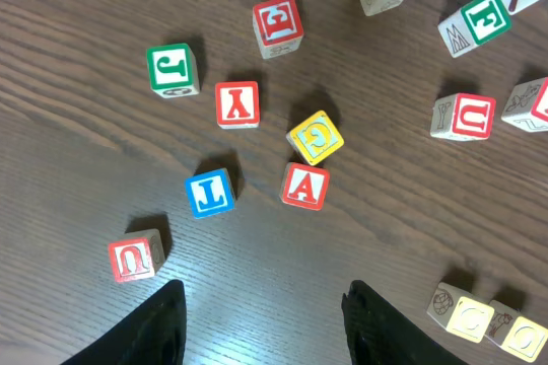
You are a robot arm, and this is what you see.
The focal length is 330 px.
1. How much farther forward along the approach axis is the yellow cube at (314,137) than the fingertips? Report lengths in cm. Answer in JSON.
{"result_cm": 15.7}
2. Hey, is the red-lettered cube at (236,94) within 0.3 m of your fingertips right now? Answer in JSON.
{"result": true}
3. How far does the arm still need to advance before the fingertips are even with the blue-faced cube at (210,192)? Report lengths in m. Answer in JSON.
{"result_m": 0.140}
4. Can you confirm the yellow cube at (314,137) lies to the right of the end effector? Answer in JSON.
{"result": true}
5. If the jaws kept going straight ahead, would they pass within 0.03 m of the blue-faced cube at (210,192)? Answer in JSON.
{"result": false}
